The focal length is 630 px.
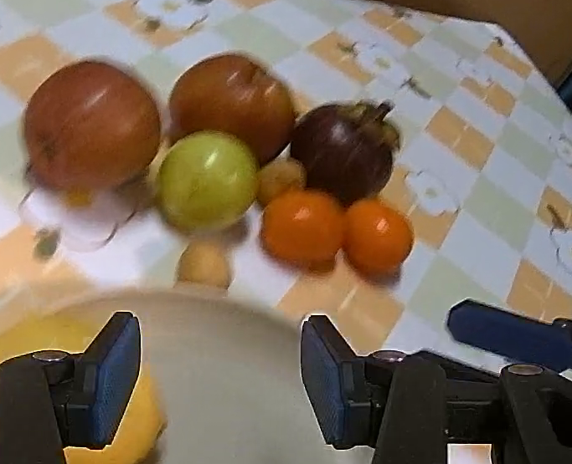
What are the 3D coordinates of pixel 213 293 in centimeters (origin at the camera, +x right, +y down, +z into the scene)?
(-2.9, 2.5, 25.3)

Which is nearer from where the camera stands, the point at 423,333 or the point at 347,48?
the point at 423,333

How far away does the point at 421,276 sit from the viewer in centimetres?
35.3

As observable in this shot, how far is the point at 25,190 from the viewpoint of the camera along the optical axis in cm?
27.6

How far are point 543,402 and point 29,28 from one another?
35.6 cm

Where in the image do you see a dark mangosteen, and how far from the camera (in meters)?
(344, 150), 0.323 meters

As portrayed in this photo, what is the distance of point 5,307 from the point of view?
0.238m

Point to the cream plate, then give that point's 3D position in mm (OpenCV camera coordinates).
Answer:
(231, 368), at (-22, 57, 256)

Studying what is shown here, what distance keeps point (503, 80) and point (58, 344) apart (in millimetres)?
520

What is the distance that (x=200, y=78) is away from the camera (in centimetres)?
30.8

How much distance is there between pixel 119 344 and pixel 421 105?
40.0cm

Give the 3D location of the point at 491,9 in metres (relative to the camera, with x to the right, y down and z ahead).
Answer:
(0.242, -0.251, 0.668)

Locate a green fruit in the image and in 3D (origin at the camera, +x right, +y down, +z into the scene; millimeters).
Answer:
[208,180], at (-35, -23, 281)

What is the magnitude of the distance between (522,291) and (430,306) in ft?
0.274

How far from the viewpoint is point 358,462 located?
250 millimetres

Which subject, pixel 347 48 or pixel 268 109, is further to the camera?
pixel 347 48

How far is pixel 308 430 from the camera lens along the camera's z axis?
25.4 centimetres

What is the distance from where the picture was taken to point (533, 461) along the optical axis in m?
0.072

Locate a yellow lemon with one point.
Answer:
[130,440]

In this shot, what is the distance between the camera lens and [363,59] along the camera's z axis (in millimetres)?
483

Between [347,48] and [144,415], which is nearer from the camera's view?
[144,415]
